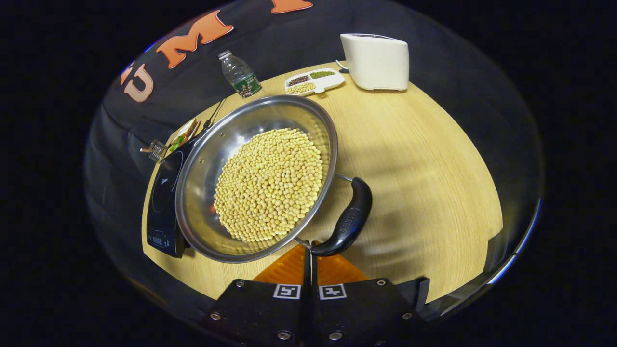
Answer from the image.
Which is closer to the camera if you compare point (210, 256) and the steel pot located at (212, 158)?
point (210, 256)
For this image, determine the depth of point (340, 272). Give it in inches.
3.3 in
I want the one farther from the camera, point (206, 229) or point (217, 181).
point (217, 181)
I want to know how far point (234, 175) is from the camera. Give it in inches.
8.7 in
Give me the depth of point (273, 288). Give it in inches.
2.3 in
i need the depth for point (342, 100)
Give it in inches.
10.5 in
